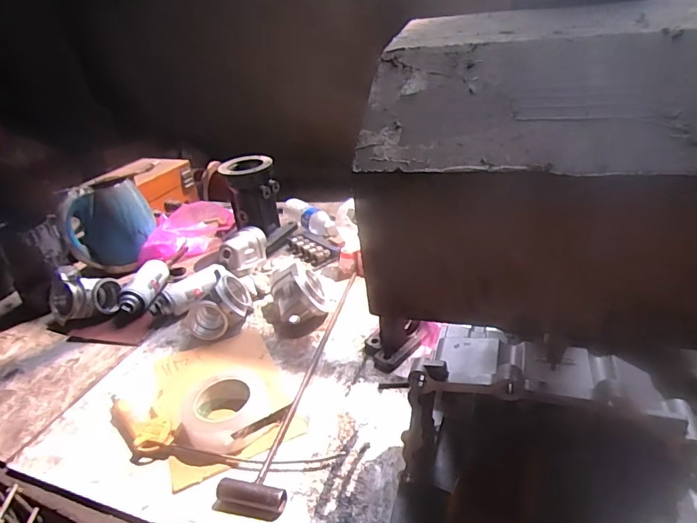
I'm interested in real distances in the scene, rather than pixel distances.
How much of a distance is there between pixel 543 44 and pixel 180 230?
3.465 ft

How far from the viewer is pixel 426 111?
0.276 meters

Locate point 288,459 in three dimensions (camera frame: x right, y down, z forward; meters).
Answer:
(-0.078, 0.262, 0.627)

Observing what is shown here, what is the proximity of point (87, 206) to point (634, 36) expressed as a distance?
1102 mm

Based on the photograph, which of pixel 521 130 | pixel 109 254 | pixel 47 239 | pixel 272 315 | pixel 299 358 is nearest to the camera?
pixel 521 130

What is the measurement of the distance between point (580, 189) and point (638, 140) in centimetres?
3.6

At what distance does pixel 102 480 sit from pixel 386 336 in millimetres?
452

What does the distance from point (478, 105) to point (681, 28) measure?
123 mm

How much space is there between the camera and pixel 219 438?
0.631 meters

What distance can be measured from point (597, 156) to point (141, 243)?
1.146 m

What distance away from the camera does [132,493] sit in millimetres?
611

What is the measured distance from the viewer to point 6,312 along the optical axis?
3.418 feet

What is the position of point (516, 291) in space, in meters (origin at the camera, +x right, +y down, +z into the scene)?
(0.102, 0.018, 0.284)

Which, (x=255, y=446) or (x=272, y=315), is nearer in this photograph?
(x=255, y=446)

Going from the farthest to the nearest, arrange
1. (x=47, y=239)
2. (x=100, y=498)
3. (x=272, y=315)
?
(x=47, y=239)
(x=272, y=315)
(x=100, y=498)

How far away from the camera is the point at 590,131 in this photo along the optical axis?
0.784 ft

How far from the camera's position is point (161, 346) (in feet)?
2.906

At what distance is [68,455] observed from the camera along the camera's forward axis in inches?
26.44

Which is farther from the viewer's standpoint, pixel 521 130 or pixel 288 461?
pixel 288 461

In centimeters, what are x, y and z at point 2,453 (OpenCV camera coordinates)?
(-49.3, 27.3, 68.0)

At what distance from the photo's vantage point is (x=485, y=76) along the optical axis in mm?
278

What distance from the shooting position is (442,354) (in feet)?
1.516
